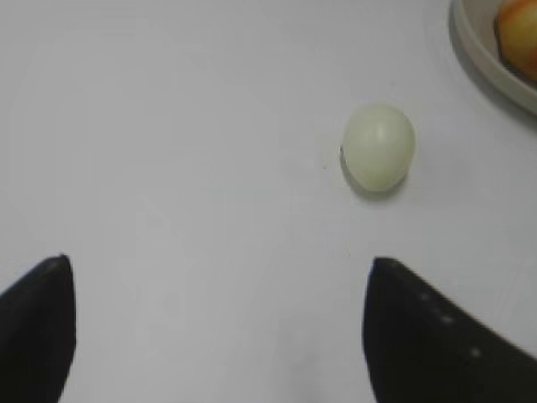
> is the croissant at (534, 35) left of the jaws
no
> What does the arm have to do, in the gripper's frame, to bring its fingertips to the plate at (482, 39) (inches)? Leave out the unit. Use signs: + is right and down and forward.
(+8.6, -0.1, +13.9)
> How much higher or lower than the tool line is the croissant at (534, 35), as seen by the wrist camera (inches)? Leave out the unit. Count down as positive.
-0.4
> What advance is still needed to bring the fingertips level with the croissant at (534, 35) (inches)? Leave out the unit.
12.3
